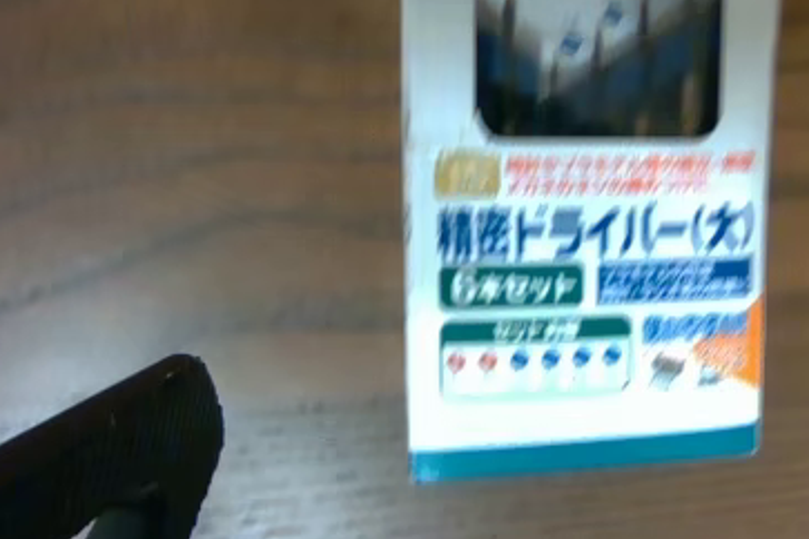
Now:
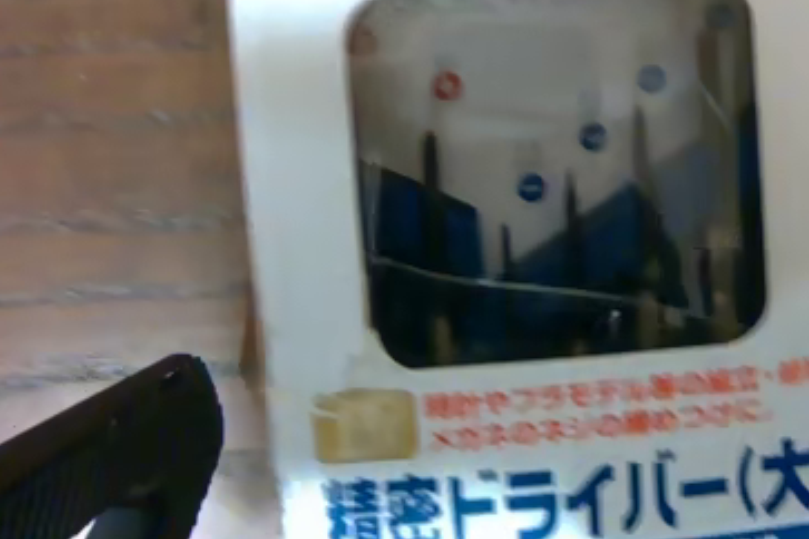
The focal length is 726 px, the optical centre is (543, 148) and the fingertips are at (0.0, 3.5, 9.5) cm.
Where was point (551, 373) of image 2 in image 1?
[584, 148]
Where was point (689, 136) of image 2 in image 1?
[676, 20]
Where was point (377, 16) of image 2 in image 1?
out of view
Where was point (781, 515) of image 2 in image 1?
[714, 250]
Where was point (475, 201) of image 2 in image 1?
[537, 48]
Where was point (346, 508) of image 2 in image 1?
[451, 227]
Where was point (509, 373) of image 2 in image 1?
[559, 145]
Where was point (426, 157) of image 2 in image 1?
[506, 17]
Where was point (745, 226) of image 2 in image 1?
[709, 73]
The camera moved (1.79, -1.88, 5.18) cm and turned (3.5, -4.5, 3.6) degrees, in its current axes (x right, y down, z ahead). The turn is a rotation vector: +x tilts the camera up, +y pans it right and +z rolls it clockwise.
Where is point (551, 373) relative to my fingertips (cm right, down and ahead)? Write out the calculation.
Same point in image 1: (584, 148)
Lens distortion: small
With the camera's turn undone = (584, 148) rotated by (-3.5, 4.5, -3.6) degrees = (643, 188)
Disparity in y = 188 - 373 = -185 px
Pixels from centre = 188 - 148 = 40 px
Depth = (focal length * move down - pixels from centre * move ahead) / disparity = (726 * (-1.88) - 40 * 5.18) / (-185) = (-1364.88 - 207.2) / (-185) = -1572.08 / (-185) = 8.5 cm
Right of the camera = (x - centre x) * depth / focal length = (551 - 543) * 8.5 / 726 = 0.1 cm
Down from the camera = (y - centre y) * depth / focal length = (373 - 148) * 8.5 / 726 = 2.6 cm
From the fingertips = (right, down, depth) - fingertips = (0.1, 2.6, 8.5) - (0.0, 3.5, 9.5) = (0.1, -0.9, -1.0) cm
Between the fingers? maybe
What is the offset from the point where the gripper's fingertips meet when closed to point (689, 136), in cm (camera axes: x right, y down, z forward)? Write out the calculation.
Same point in image 1: (676, 20)
Lens distortion: small
With the camera's turn undone = (676, 20) rotated by (-3.5, 4.5, -3.6) degrees = (727, 54)
Disparity in y = 54 - 136 = -82 px
Pixels from centre = 54 - 148 = -94 px
Depth = (focal length * move down - pixels from centre * move ahead) / disparity = (726 * (-1.88) - (-94) * 5.18) / (-82) = (-1364.88 - (-486.92)) / (-82) = -877.96 / (-82) = 10.7 cm
Right of the camera = (x - centre x) * depth / focal length = (689 - 543) * 10.7 / 726 = 2.2 cm
Down from the camera = (y - centre y) * depth / focal length = (136 - 148) * 10.7 / 726 = -0.2 cm
From the fingertips = (right, down, depth) - fingertips = (2.2, -0.2, 10.7) - (0.0, 3.5, 9.5) = (2.2, -3.7, 1.2) cm
Between the fingers? no
